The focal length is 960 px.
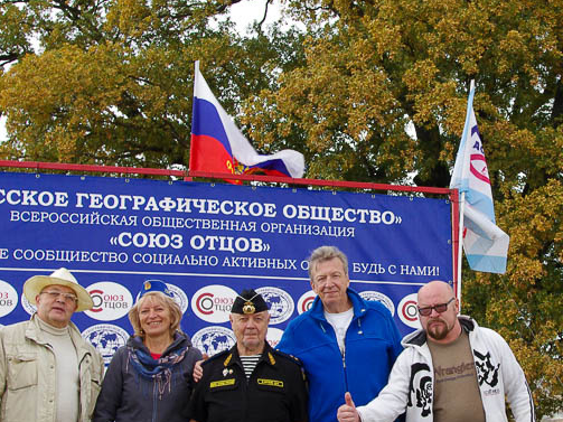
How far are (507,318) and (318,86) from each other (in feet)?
12.9

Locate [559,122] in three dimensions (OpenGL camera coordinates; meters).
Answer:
(4.14, 1.33, -14.01)

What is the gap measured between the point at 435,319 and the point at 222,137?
13.9 ft

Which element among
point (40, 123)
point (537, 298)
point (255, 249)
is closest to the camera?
point (255, 249)

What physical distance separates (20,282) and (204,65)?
9.05 metres

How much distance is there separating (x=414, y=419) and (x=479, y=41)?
887 centimetres

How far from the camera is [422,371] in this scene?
4793mm

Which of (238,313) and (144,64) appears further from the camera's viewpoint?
(144,64)

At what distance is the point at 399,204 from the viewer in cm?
757

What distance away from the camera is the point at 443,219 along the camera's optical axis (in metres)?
7.64

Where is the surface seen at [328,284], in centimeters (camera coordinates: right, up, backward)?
(25, -39, -501)

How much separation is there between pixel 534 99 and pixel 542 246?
280cm

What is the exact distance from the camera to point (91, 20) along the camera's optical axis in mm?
17922

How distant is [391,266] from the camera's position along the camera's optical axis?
7490 mm

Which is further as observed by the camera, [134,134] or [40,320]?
[134,134]

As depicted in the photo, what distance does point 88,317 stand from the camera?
7129 millimetres

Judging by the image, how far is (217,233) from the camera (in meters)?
7.23

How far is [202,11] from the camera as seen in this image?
53.8 ft

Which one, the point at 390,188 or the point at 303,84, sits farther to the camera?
the point at 303,84

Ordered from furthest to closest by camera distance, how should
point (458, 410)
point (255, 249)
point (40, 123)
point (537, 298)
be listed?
1. point (40, 123)
2. point (537, 298)
3. point (255, 249)
4. point (458, 410)

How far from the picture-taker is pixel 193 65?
1612 cm

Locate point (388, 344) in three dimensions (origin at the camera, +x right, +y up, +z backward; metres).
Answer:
(0.57, -0.71, -5.10)

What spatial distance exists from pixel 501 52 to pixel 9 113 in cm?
747
